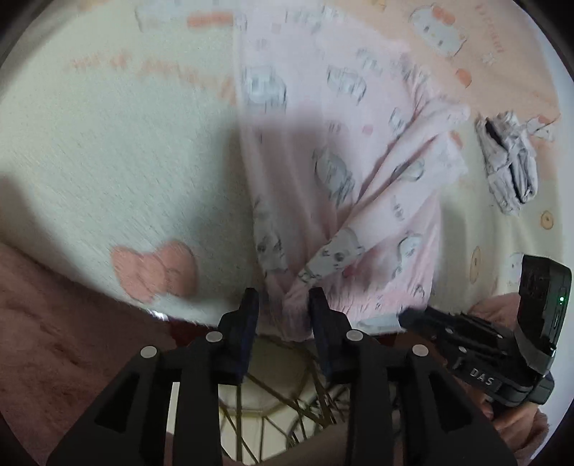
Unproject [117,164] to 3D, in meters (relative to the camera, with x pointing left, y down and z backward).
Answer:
(0.096, -0.044, -0.095)

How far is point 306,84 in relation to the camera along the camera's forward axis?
13.7 cm

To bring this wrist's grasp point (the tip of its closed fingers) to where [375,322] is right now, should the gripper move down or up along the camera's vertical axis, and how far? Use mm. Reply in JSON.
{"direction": "down", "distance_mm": 30}

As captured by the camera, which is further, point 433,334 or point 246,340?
point 433,334

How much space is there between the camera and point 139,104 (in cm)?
9.8

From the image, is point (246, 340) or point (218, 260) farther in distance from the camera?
point (218, 260)

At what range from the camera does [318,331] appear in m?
0.09

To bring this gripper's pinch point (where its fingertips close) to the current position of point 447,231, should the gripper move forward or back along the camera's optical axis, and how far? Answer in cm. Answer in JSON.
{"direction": "forward", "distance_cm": 7.5}

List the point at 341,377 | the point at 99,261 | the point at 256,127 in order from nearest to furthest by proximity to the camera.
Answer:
the point at 341,377
the point at 99,261
the point at 256,127

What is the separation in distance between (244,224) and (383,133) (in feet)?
0.43

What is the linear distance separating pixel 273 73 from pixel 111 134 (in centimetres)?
12.0

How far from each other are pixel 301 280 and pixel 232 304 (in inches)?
1.60

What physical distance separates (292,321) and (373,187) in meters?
0.10

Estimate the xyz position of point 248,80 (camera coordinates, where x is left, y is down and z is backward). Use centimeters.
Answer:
(2.5, -11.2, -12.4)

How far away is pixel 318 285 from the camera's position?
0.414 feet

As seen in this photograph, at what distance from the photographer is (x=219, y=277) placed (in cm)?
11.5

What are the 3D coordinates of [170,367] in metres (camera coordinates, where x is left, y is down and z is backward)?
(0.040, 0.045, -0.061)

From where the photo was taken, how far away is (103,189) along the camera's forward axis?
9.2 cm

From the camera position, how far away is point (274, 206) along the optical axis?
12.7 cm

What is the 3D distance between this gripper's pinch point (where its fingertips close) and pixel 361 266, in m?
0.06

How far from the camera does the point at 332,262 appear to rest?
122 mm

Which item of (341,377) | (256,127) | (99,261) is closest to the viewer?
(341,377)

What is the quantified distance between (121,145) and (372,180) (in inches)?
6.55

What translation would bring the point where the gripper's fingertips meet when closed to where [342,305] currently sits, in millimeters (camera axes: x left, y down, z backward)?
(-39, 9, -8)

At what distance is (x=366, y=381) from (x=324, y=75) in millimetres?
196

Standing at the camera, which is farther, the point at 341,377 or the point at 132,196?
the point at 132,196

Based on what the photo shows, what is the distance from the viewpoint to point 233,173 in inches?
4.75
